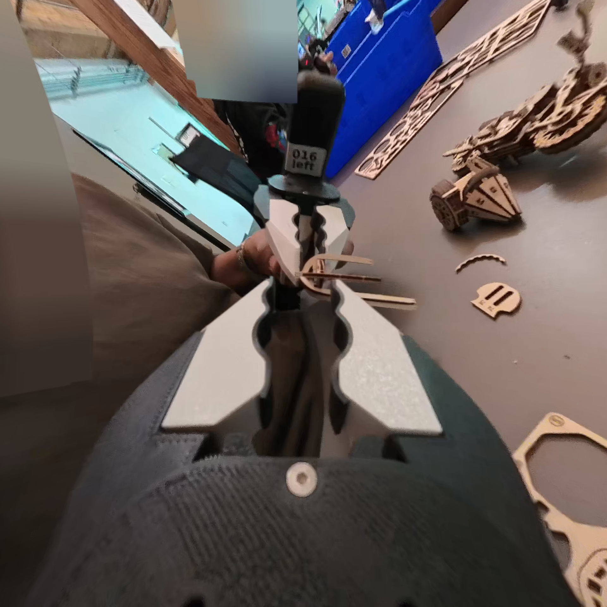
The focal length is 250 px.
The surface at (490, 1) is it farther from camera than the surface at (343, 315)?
Yes
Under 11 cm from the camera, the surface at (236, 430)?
Yes
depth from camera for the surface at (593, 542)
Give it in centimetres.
9.6 cm
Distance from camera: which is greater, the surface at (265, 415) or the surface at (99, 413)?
The surface at (99, 413)
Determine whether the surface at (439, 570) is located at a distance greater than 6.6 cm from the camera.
No
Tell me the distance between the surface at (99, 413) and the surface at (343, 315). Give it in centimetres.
20.4 cm
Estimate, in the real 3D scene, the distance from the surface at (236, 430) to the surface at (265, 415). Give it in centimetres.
1.0 cm
